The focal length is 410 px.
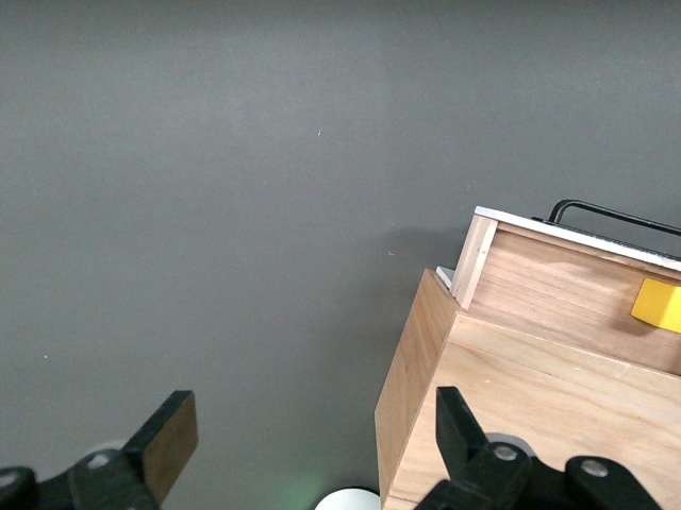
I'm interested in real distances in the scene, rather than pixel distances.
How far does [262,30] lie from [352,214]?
0.284 m

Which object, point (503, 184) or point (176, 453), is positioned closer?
point (176, 453)

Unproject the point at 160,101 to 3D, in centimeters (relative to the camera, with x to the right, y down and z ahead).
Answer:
(-26.5, -22.9, 59.2)

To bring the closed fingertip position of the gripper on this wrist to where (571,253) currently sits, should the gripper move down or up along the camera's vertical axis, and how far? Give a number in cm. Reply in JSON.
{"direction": "up", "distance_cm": 7.0}

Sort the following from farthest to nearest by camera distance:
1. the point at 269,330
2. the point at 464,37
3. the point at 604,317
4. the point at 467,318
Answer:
the point at 269,330 > the point at 464,37 > the point at 604,317 > the point at 467,318

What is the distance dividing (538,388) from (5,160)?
79.2 cm

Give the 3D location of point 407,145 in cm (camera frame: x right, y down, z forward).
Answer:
(9.1, -16.5, 59.1)

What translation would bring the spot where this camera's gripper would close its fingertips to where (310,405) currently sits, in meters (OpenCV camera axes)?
(-0.045, 0.180, 0.518)

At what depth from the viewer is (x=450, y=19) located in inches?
21.86

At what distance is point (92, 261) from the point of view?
0.645 meters

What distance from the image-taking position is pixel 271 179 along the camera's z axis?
0.608 meters

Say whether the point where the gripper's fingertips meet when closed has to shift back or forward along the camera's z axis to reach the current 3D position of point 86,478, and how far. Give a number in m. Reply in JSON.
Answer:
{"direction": "back", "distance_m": 0.066}

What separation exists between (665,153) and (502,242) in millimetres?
312

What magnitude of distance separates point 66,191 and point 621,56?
82.3 cm

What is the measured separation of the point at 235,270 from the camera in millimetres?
639

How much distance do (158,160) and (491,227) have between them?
0.479m

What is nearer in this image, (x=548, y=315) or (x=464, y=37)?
(x=548, y=315)

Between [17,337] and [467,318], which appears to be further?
[17,337]

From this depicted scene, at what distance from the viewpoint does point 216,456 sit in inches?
27.95

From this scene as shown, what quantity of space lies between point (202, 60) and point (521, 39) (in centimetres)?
44.3

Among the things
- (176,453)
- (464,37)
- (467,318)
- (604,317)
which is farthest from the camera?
(464,37)

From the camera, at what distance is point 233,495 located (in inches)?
28.56

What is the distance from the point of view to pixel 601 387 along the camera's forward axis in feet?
1.402

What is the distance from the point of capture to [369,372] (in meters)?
0.666

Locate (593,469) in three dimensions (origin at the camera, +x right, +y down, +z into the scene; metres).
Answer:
(0.058, 0.049, 0.095)

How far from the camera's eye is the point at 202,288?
648 millimetres

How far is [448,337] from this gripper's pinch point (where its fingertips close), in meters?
0.286
